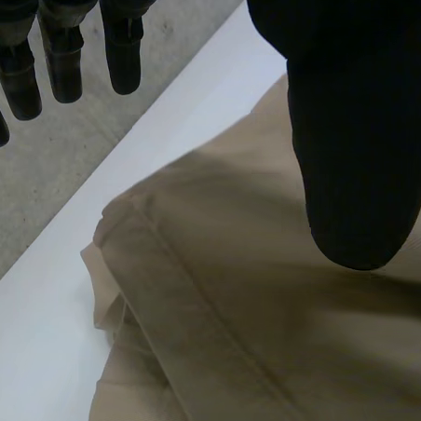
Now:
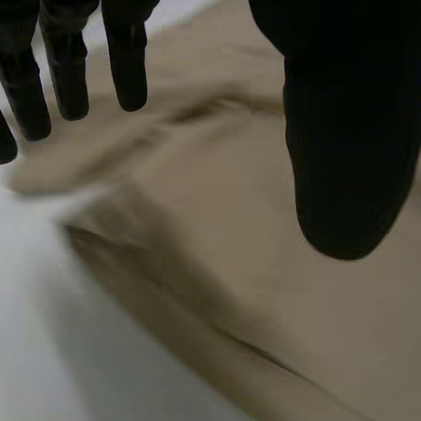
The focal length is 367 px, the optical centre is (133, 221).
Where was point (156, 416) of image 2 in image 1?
out of view
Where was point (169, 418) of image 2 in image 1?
out of view
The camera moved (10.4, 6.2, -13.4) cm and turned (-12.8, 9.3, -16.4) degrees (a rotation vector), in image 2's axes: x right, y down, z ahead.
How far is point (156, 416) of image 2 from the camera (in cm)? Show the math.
Match in image 1: out of view, so can't triangulate
Depth by eye ≈ 21.1 cm
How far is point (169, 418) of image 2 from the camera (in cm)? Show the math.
Match in image 1: out of view, so can't triangulate
Depth by eye ≈ 20.8 cm
